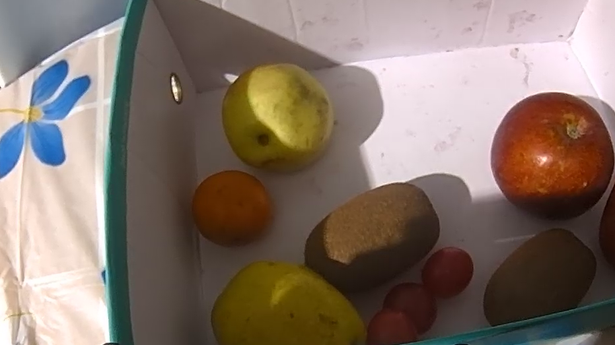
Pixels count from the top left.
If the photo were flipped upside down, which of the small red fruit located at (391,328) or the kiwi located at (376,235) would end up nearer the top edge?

The small red fruit.

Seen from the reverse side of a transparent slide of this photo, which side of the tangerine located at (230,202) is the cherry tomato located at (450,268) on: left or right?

Left.

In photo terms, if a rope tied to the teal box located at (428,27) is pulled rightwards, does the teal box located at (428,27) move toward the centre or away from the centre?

Away from the centre.

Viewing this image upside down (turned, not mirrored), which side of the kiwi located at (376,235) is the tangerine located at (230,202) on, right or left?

Right.

